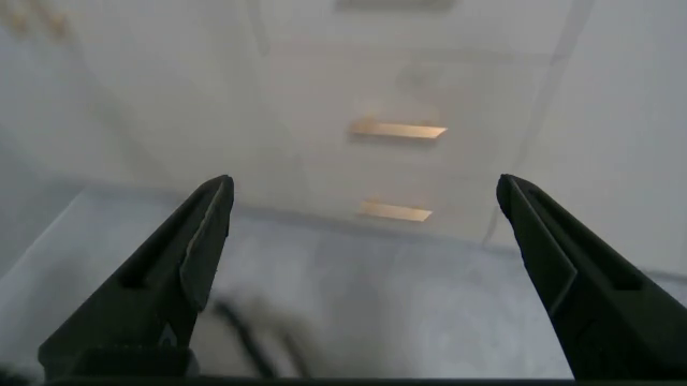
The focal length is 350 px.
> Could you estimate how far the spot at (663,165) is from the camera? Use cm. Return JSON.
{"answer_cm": 51.1}
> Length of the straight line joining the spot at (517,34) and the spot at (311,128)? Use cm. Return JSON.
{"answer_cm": 35.0}
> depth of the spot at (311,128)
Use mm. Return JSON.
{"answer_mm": 636}
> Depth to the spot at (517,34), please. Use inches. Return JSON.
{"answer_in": 16.3}
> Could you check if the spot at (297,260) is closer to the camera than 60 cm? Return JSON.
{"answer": false}
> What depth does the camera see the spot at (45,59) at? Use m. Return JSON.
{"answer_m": 0.684}
